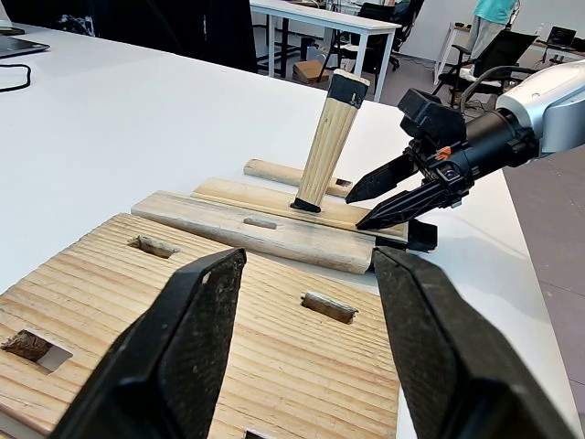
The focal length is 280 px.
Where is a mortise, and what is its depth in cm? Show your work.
Location: (151, 246)
Edge pixels: (133, 239), (173, 253)
Size in pixels = √((173 - 133)² + (253 - 239)²) = 42 px
Physical size ≈ 3.3 cm
Depth = focal length · physical size / size in pixels = 280 · 3.3 / 42 = 22.0 cm
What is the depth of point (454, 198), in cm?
24.1
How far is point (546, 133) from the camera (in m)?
0.223
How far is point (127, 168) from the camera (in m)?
0.319
